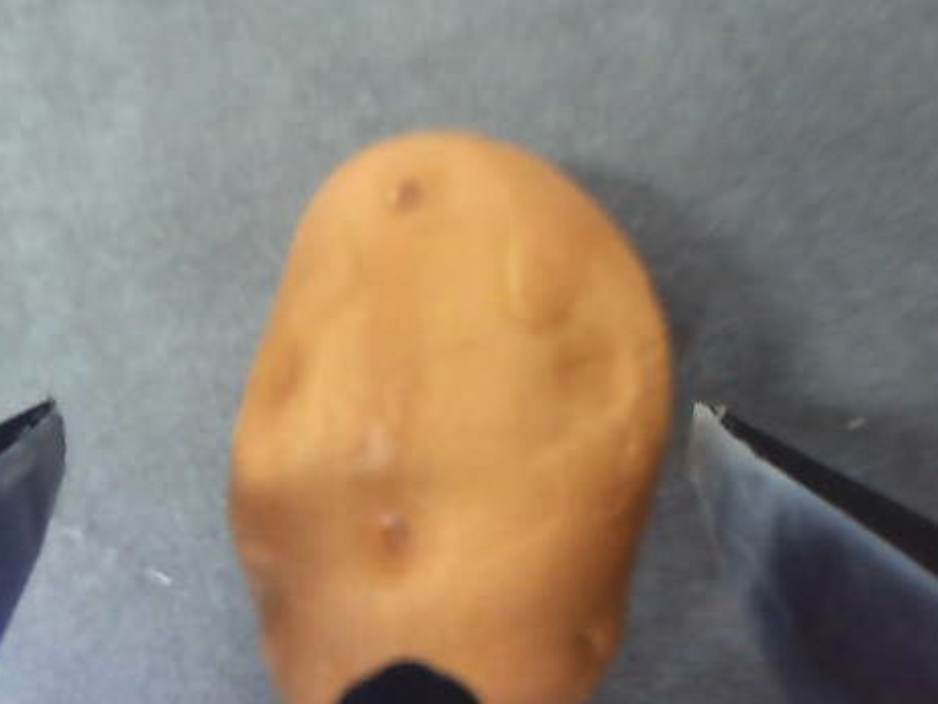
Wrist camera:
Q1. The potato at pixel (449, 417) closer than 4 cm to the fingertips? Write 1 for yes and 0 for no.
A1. 1

